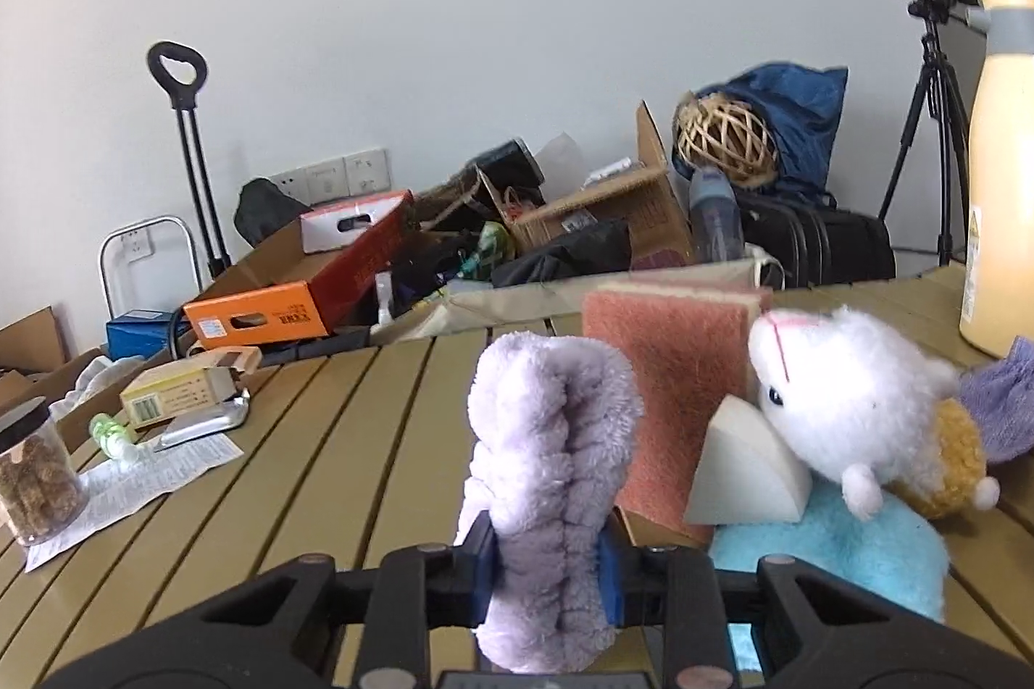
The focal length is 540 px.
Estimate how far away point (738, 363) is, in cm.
17.2
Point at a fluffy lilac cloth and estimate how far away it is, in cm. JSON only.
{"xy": [551, 458], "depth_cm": 13.3}
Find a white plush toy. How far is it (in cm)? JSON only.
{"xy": [841, 400], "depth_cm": 13.2}
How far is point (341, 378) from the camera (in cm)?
48.3
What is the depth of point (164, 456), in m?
0.373
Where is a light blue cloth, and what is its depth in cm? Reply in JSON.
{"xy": [834, 552], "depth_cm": 14.7}
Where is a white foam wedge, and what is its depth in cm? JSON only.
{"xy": [747, 472], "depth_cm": 15.5}
